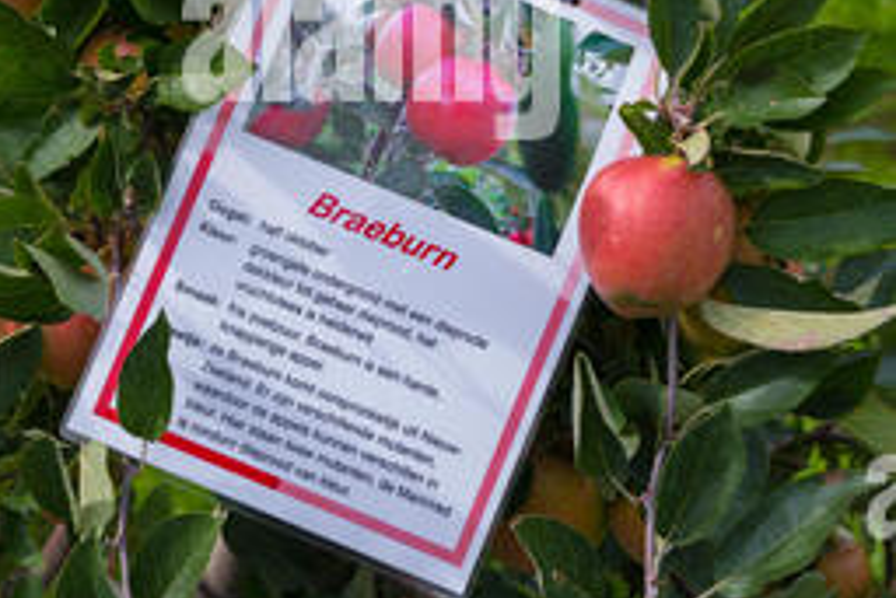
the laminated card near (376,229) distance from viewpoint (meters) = 1.23
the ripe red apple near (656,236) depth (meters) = 1.16
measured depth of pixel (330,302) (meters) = 1.22
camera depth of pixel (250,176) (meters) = 1.24
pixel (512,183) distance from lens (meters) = 1.24
